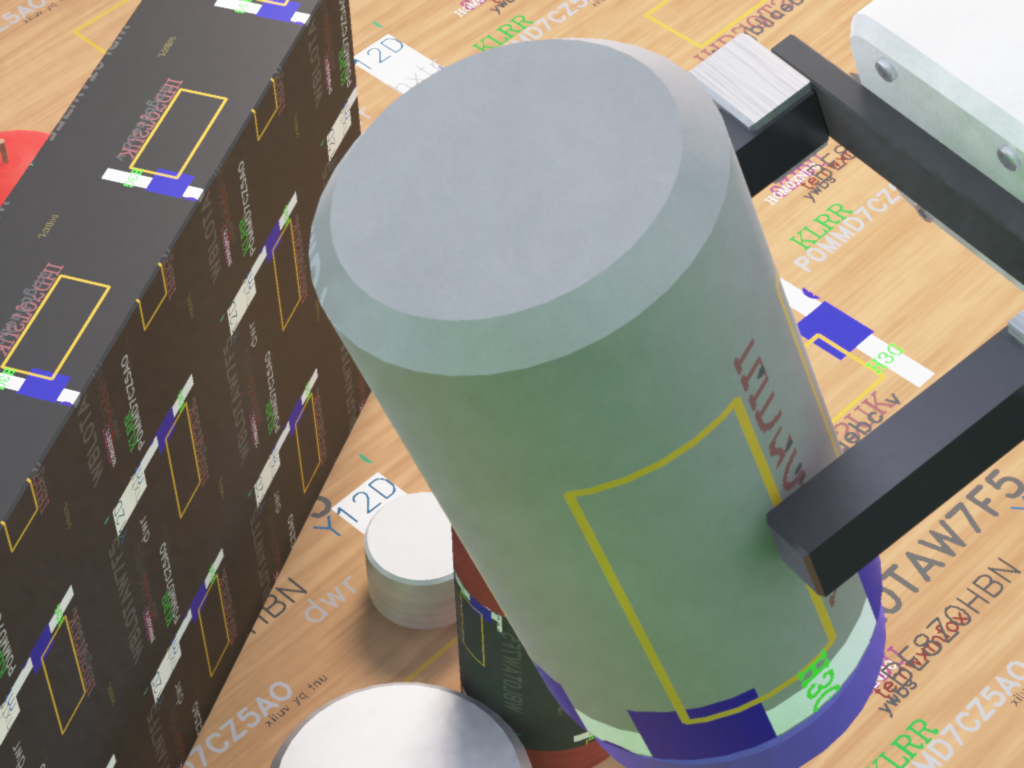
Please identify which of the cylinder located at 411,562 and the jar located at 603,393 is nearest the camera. the jar
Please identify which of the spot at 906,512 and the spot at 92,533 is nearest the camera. the spot at 906,512
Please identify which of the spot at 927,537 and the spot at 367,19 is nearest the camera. the spot at 927,537
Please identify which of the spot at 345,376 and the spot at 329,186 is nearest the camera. the spot at 329,186
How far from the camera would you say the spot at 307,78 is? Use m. 0.766 metres
